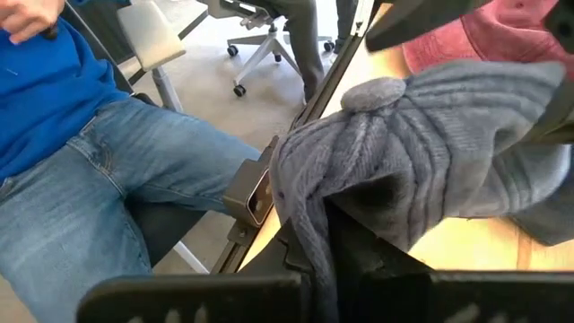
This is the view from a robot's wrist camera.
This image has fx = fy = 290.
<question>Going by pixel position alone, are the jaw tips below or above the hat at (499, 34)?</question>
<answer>below</answer>
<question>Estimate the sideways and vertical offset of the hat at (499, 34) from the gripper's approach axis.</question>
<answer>22.7 centimetres right / 7.6 centimetres up</answer>
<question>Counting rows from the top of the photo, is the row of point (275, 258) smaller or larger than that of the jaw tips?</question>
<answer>larger</answer>
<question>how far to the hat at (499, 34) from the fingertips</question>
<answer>35.4 centimetres</answer>
